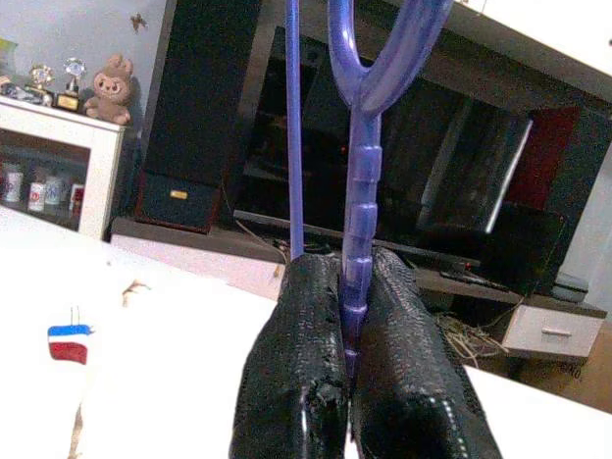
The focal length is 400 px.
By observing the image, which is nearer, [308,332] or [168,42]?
[308,332]

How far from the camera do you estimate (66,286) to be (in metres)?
0.400

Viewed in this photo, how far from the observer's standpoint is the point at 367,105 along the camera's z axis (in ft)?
0.227

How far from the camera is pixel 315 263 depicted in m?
0.085

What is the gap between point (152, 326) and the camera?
37.3cm

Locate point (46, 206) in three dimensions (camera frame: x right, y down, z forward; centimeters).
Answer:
(-79.2, -7.1, 120.5)

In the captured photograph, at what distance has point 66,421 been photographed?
245 mm

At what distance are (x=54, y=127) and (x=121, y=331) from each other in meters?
0.973

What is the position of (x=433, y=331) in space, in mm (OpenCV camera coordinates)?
(22, 17, 67)

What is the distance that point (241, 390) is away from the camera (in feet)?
0.210

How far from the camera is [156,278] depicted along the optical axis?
574 mm

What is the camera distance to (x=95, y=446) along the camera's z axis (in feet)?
0.759

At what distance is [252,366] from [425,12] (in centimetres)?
6.0

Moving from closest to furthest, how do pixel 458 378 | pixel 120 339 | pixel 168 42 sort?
pixel 458 378, pixel 120 339, pixel 168 42

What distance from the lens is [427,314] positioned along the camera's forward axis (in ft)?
0.235

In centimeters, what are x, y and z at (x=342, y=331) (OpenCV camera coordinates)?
(0.7, 2.0, 8.0)

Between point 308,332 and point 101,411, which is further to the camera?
point 101,411

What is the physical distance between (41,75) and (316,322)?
5.297ft

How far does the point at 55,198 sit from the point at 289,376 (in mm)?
1401

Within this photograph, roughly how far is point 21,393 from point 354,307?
27.3 centimetres

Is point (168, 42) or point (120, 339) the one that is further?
point (168, 42)

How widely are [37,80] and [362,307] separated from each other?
5.285ft

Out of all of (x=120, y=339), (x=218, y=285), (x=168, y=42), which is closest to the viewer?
(x=120, y=339)
